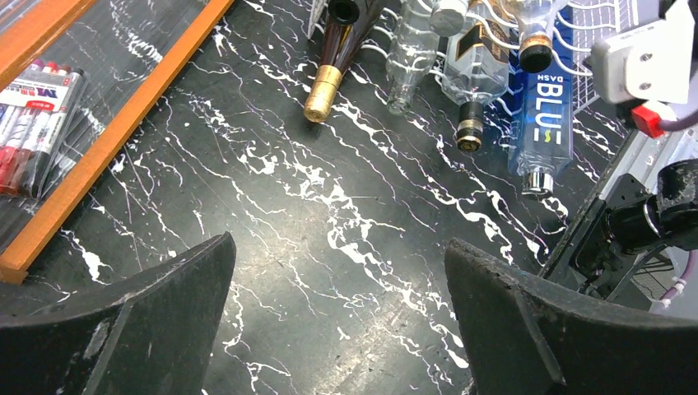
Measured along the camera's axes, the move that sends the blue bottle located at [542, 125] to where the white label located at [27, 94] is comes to 54.1cm left, 1.0cm up and 9.6cm back.
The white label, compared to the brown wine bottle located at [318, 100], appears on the left side in the image.
